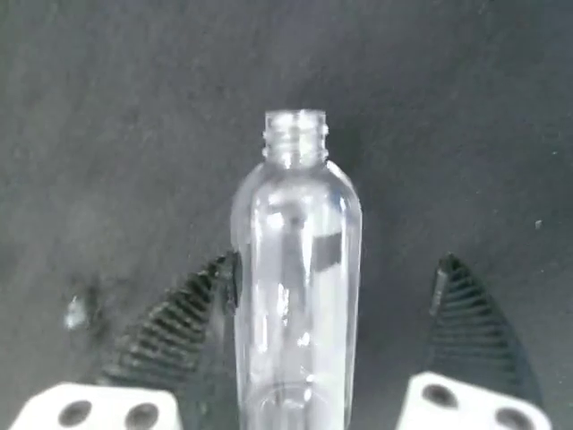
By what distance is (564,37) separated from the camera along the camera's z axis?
0.134 m

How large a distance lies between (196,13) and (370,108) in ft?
0.208

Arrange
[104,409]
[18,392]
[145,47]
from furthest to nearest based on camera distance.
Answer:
[18,392]
[145,47]
[104,409]

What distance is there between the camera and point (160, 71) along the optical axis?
5.15 inches

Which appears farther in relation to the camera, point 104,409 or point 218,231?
point 218,231

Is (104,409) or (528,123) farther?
(528,123)

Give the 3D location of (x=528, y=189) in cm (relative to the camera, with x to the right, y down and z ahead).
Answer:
(9.1, -0.8, 15.0)

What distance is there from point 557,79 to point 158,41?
13.3 cm

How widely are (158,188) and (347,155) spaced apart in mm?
67

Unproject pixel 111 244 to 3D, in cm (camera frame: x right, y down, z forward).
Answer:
(-6.1, 1.2, 14.6)

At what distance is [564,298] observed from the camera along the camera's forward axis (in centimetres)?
16.4

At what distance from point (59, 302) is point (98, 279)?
1.8 cm

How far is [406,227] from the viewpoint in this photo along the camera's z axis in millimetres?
152

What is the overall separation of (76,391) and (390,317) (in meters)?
0.120

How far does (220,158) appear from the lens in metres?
0.140

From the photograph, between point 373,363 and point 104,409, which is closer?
point 104,409

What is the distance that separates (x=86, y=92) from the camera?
13.1 cm

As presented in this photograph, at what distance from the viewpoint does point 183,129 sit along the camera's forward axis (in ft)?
0.448

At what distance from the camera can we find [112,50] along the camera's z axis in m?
0.128

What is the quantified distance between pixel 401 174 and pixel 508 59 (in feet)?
0.166

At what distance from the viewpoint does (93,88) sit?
13.1cm

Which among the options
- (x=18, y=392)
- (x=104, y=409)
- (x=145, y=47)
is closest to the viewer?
(x=104, y=409)

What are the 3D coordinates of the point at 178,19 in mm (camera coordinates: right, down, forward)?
(-32, -59, 127)
